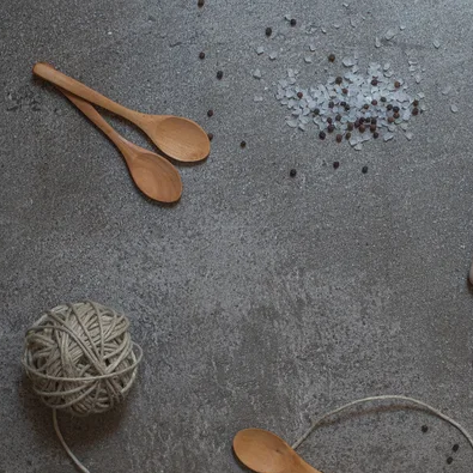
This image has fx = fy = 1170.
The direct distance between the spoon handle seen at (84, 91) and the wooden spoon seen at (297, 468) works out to 11 inches.
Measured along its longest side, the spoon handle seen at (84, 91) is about 3 inches.
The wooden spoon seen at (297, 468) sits 31 inches from the camera.
